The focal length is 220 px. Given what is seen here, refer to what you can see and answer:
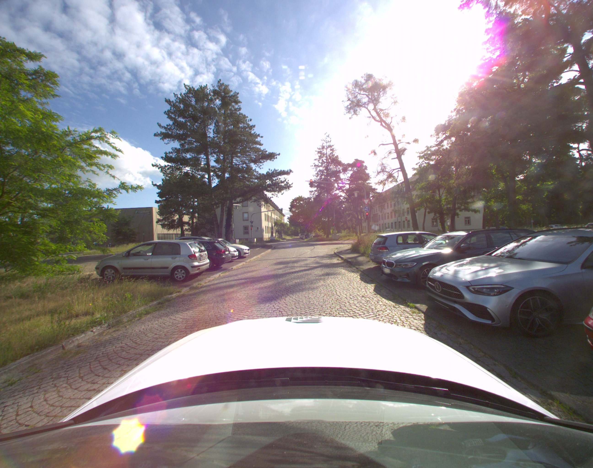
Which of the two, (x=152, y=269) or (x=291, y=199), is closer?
(x=152, y=269)

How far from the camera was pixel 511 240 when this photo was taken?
15.2ft

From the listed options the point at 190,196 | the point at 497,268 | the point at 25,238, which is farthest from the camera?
the point at 190,196

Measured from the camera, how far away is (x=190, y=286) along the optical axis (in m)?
7.50

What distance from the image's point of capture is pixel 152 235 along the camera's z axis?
57706 millimetres

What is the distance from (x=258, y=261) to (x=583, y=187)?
15269 mm

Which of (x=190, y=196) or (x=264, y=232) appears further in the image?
(x=264, y=232)

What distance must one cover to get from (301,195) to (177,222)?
33595mm

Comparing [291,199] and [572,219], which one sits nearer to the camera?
[291,199]

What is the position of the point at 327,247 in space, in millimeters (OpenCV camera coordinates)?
(2941, 1612, 24620)

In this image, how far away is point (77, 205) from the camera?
7.57 metres

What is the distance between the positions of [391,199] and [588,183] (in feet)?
68.4

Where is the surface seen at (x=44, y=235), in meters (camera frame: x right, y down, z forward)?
(-9.61, 0.10, 8.33)

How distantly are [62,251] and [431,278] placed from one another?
1238cm

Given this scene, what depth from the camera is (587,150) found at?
786cm

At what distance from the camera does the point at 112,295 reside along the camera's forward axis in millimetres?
5553

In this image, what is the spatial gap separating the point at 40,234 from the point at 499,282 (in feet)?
44.2

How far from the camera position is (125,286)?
5.57 metres

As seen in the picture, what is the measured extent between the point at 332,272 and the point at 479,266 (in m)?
5.35

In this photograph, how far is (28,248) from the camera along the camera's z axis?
6195mm

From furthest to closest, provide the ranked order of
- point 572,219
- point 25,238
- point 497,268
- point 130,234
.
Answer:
point 572,219 > point 130,234 > point 25,238 > point 497,268

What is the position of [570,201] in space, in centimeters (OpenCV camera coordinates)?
(1105, -126, 909)

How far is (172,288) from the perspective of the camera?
6.47m
